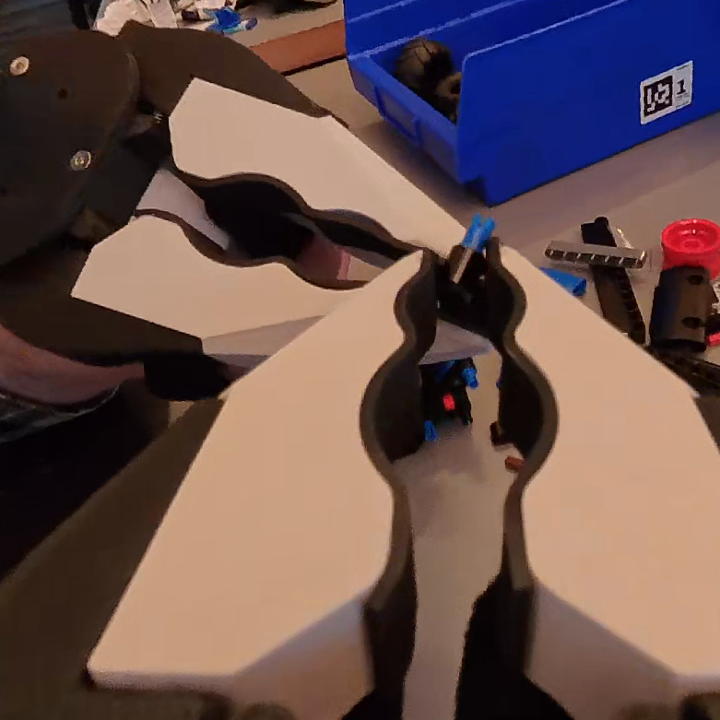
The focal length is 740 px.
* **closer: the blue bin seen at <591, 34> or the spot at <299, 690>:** the spot at <299, 690>
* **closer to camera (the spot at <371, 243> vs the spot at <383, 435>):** the spot at <383, 435>
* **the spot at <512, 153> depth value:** 43.6 cm
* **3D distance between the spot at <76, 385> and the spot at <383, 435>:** 27.0 cm
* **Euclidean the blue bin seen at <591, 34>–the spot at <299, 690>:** 41.7 cm
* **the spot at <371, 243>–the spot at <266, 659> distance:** 11.9 cm
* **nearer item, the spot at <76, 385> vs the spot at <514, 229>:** the spot at <76, 385>
